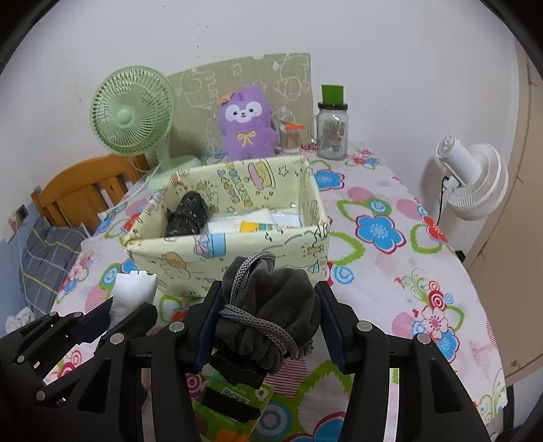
- What distance separates the point at <126, 298> from the camera (millimeters)?
- approximately 118mm
- Find the distance between the point at <336, 67> and the camera. (in millimeters)
- approximately 423mm
- Need to know if the point at <361, 355> is further from the camera than the point at <139, 203>. (yes/no)
- no
- Say how much deeper the point at <266, 208> sits than the point at <227, 254>. (in millimeters)
- approximately 128mm
- Quick one: depth of the point at <332, 120> (millimeters)?
- approximately 415mm
